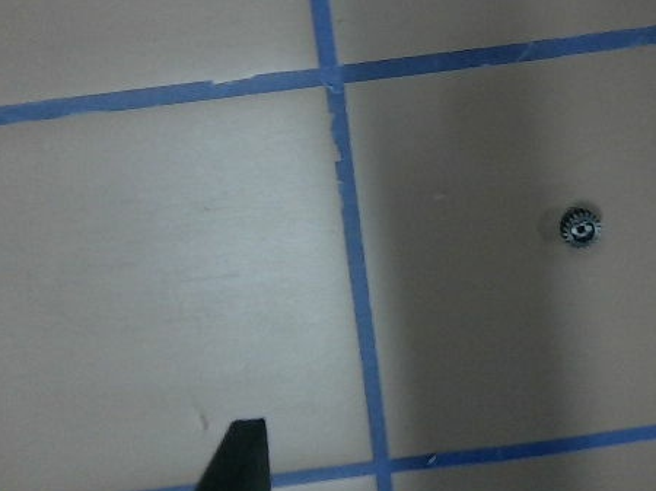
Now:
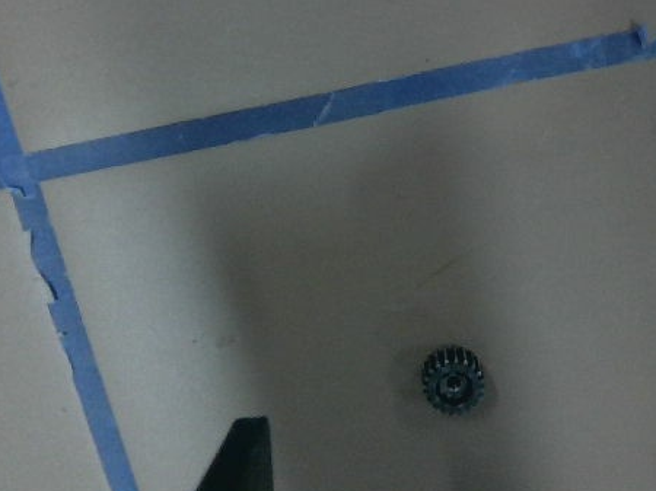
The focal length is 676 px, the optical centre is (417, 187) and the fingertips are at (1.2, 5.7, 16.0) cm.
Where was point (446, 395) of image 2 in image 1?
[576, 236]
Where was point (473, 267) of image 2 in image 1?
[601, 158]
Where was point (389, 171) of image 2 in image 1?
[557, 93]
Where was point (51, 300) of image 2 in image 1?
[338, 159]
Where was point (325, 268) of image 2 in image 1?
[509, 152]
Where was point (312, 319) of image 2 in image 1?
[497, 183]
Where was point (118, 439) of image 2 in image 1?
[362, 253]
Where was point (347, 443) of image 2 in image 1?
[507, 264]
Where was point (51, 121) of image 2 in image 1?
[358, 46]
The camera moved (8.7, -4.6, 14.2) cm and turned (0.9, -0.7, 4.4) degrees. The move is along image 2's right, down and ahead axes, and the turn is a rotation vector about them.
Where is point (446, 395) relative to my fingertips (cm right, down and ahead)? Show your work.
In image 1: (576, 236)
Lens distortion: small
Without the rotation = (576, 236) rotated by (-0.9, 0.7, -4.4) degrees = (589, 234)
Disparity in y = 234 - 395 = -161 px
Pixels from centre = 234 - 187 = 47 px
Depth = (focal length * move down - pixels from centre * move ahead) / disparity = (676 * (-4.6) - 47 * 14.2) / (-161) = (-3109.6 - 667.4) / (-161) = -3777 / (-161) = 23.5 cm
Right of the camera = (x - centre x) * depth / focal length = (446 - 417) * 23.5 / 676 = 1.0 cm
Down from the camera = (y - centre y) * depth / focal length = (395 - 187) * 23.5 / 676 = 7.2 cm
From the fingertips = (right, down, depth) - fingertips = (1.0, 7.2, 23.5) - (1.2, 5.7, 16.0) = (-0.2, 1.5, 7.5) cm
Between the fingers? no
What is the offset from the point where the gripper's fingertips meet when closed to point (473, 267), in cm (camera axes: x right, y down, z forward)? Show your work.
In image 1: (601, 158)
Lens distortion: small
Without the rotation = (601, 158) rotated by (-0.9, 0.7, -4.4) degrees = (607, 154)
Disparity in x = 607 - 473 = 134 px
Pixels from centre = 607 - 417 = 190 px
Depth = (focal length * move right - pixels from centre * move ahead) / disparity = (676 * 8.7 - 190 * 14.2) / 134 = (5881.2 - 2698) / 134 = 3183.2 / 134 = 23.8 cm
Right of the camera = (x - centre x) * depth / focal length = (473 - 417) * 23.8 / 676 = 2.0 cm
Down from the camera = (y - centre y) * depth / focal length = (267 - 187) * 23.8 / 676 = 2.8 cm
From the fingertips = (right, down, depth) - fingertips = (2.0, 2.8, 23.8) - (1.2, 5.7, 16.0) = (0.8, -2.9, 7.8) cm
Between the fingers? no
